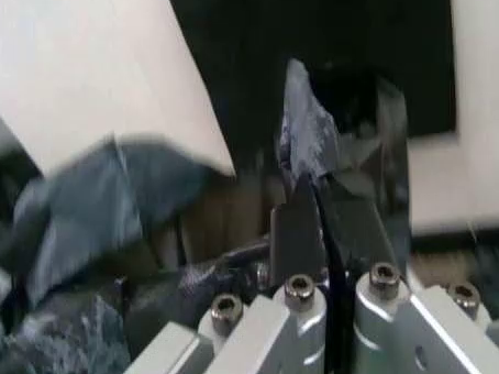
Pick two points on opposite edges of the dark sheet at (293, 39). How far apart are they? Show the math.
Real span ≈ 31.2 cm
Opposite edges: (188, 45), (451, 32)
Apparent span = √((451 - 188)² + (45 - 32)²) = 263 px
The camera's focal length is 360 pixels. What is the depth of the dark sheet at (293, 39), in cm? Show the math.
Distance from the camera = focal length × real span / apparent span = 360 × 31.2 / 263 = 42.7 cm
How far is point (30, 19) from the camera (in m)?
0.532
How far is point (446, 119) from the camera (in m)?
0.423
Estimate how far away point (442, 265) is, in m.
0.574
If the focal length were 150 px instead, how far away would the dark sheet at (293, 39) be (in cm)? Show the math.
Distance from the camera = focal length × real span / apparent span = 150 × 31.2 / 263 = 17.8 cm
